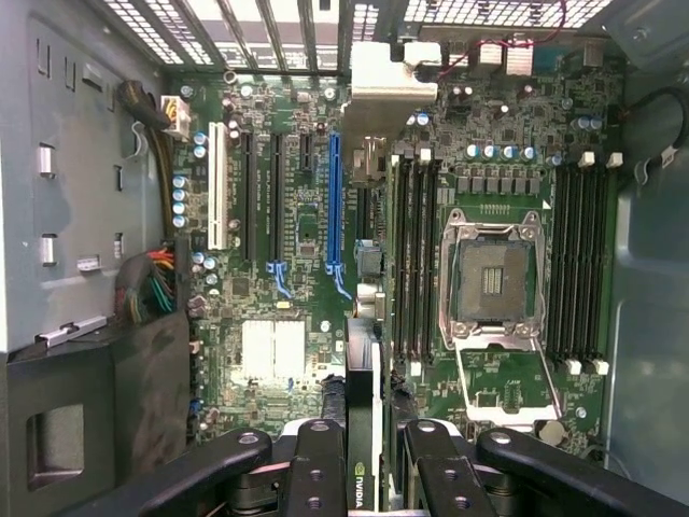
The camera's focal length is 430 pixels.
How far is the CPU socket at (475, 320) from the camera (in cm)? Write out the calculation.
True size ≈ 7.8 cm
Edges: (439, 324), (544, 314)
Size in pixels = √((544 − 439)² + (324 − 314)²) = 105 px
Distance from the camera = focal length × true size / size in pixels = 430 × 7.8 / 105 = 31.9 cm
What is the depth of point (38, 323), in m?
0.18
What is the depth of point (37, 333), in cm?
17.6
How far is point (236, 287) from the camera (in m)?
0.30
